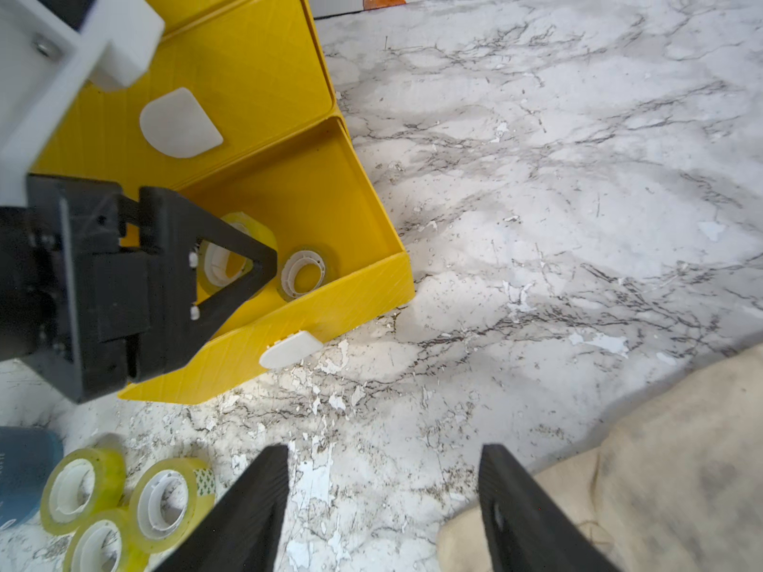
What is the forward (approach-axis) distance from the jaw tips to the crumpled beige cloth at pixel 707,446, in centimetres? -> Something like 5.2 cm.
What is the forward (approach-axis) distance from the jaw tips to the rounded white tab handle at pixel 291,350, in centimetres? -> Something like 10.3 cm.
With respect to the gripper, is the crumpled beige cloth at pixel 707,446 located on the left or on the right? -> The crumpled beige cloth at pixel 707,446? right.
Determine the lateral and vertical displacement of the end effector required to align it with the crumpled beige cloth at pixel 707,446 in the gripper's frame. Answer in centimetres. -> The alignment correction needed for the crumpled beige cloth at pixel 707,446 in the tool frame is 17.2 cm to the right and 5.7 cm down.
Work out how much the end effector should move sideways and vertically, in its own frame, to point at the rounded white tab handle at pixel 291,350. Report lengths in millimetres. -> The gripper should go 54 mm to the left and 39 mm down.
